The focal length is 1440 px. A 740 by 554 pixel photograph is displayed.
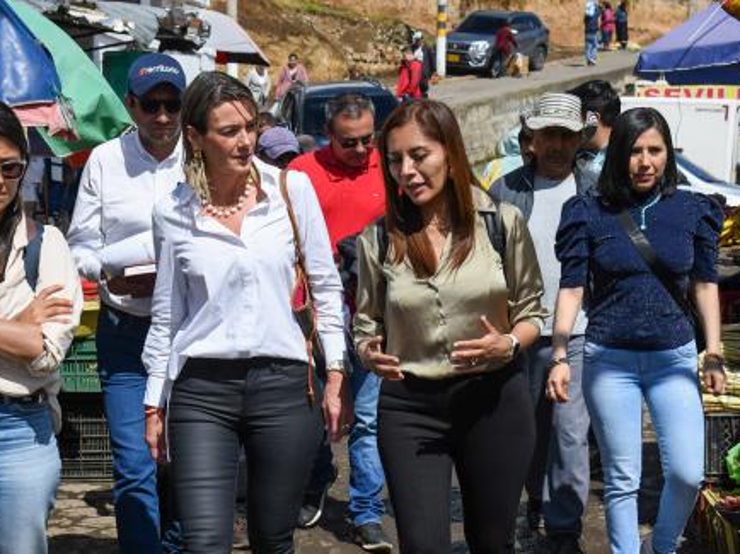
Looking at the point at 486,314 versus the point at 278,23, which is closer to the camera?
the point at 486,314

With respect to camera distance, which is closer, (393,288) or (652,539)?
(393,288)

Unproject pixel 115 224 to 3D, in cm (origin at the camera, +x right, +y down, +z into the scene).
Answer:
(-100, -21, 560)

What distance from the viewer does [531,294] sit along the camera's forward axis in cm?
476

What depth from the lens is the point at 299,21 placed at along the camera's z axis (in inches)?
1837

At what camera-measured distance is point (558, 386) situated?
212 inches

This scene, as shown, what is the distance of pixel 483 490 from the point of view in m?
4.69

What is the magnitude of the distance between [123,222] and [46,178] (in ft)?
34.3

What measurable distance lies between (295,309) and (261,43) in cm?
3958

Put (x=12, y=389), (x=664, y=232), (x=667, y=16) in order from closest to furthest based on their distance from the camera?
(x=12, y=389), (x=664, y=232), (x=667, y=16)

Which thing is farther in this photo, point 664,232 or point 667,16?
point 667,16

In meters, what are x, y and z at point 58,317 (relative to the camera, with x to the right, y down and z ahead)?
(-0.92, 0.12, 4.20)

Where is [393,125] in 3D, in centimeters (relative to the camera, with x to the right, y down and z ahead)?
(7, -48, 459)

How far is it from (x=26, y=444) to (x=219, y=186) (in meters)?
1.08

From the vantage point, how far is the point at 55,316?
419cm

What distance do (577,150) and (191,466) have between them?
2.86m

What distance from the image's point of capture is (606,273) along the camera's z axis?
583 cm

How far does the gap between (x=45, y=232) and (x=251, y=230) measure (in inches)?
27.0

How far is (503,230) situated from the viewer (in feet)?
15.5

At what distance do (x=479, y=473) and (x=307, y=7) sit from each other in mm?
45316

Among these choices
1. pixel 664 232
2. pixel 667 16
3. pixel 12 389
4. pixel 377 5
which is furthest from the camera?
pixel 667 16

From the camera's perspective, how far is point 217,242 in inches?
183

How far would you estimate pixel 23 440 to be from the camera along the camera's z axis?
13.7 ft
